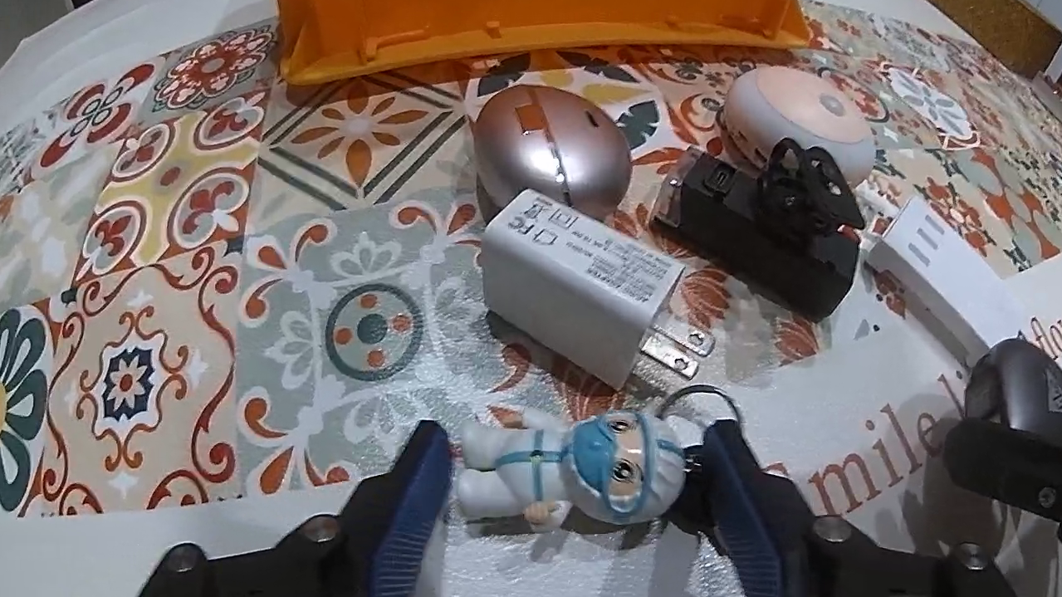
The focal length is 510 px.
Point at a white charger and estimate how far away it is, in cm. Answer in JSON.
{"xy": [579, 286], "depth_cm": 11.5}
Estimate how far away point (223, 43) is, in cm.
23.0
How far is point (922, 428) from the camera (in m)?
0.14
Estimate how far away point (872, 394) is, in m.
0.15
